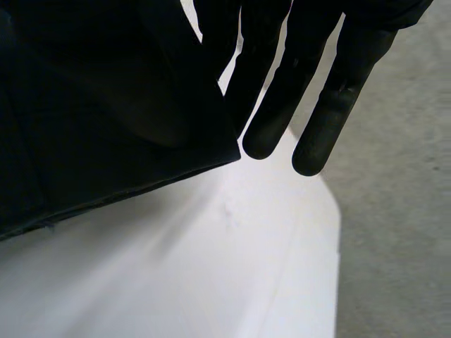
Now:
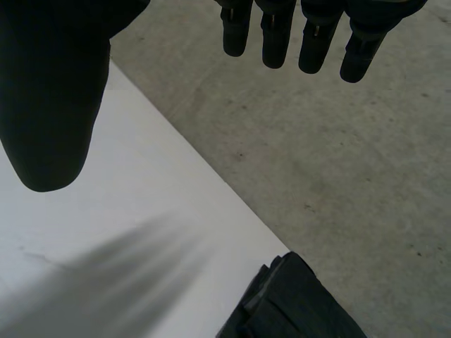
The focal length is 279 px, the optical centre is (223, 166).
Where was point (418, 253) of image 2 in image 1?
[436, 168]
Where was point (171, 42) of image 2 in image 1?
out of view
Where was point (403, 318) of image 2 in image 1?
[394, 223]
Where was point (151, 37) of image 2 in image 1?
out of view
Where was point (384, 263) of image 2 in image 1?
[395, 171]
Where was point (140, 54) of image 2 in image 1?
out of view
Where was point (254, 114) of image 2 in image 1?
out of view
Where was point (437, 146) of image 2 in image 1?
out of view
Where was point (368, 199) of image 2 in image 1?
[402, 102]
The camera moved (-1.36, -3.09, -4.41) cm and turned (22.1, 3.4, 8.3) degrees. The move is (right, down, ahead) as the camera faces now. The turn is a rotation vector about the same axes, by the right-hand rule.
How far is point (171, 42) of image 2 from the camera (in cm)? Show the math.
Match in image 1: out of view, so can't triangulate
Depth ≈ 72.5 cm
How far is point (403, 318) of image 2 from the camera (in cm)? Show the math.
Match in image 1: (394, 223)
Lens distortion: small
Without the rotation = (394, 223) rotated by (-22.1, -3.4, -8.3) degrees = (411, 317)
Disparity in x = 411 - 403 = 8 px, too small to triangulate
Depth ≈ 61.7 cm
